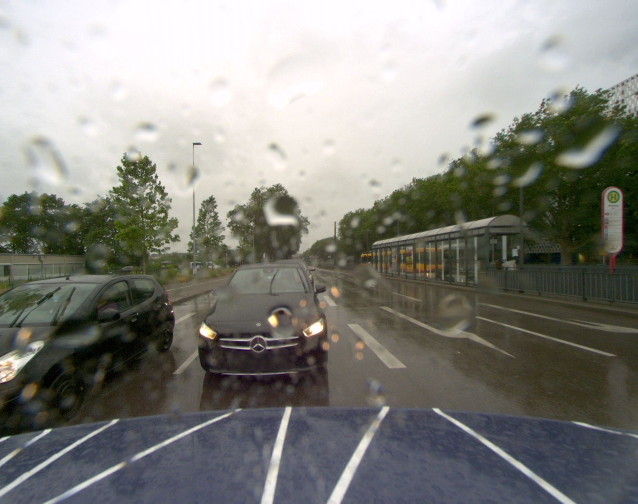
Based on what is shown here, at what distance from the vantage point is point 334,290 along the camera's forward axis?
1595cm

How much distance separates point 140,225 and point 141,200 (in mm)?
1551

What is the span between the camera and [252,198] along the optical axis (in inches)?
2371

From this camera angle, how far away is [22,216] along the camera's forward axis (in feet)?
159

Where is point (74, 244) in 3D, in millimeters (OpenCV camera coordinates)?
(-47731, -1484, 51246)

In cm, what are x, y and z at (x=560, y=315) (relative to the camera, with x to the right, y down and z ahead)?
(632, 170, 834)

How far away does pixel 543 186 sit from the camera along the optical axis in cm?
3627

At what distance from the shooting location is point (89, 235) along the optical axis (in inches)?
1918

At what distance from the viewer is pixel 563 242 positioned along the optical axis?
38.0 metres

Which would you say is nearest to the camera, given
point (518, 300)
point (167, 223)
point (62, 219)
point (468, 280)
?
point (518, 300)

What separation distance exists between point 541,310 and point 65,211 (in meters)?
71.4

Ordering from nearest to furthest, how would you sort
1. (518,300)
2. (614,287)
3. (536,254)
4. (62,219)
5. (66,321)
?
(66,321), (614,287), (518,300), (62,219), (536,254)

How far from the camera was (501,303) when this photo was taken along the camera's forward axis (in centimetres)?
1078

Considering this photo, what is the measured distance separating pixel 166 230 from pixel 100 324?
15.3 metres

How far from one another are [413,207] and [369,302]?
52.0m

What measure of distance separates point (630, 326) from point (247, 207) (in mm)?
64515

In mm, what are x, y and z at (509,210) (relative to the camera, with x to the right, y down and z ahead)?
(27882, -6035, 46583)

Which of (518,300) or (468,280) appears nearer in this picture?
(518,300)

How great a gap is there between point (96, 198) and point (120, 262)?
43.2ft

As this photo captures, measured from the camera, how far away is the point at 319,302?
15.5 feet

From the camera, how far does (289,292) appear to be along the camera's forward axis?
5607 mm

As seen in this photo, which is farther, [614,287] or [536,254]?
[536,254]

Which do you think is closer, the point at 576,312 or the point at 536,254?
the point at 576,312
